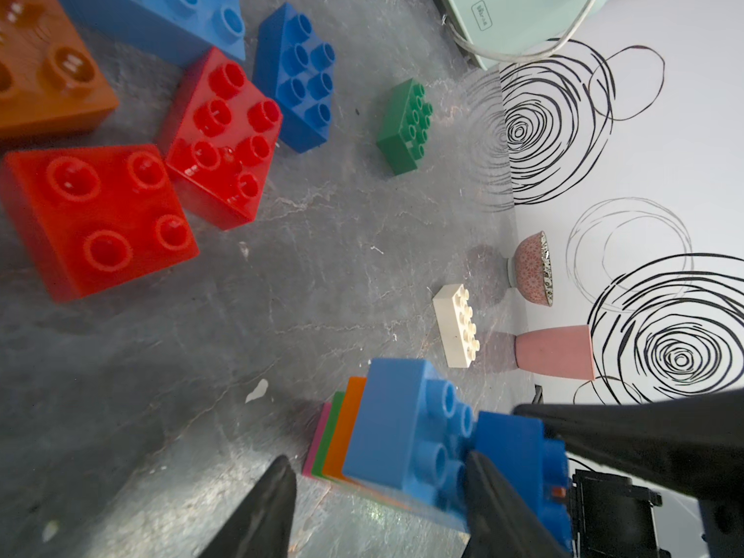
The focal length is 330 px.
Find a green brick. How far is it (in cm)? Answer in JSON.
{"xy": [404, 131], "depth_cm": 22.9}
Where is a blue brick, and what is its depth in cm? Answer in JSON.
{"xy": [294, 69], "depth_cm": 14.6}
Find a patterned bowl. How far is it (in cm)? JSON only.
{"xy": [529, 266], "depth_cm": 51.3}
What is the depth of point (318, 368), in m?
0.16
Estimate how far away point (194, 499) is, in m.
0.11
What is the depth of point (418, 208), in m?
0.28
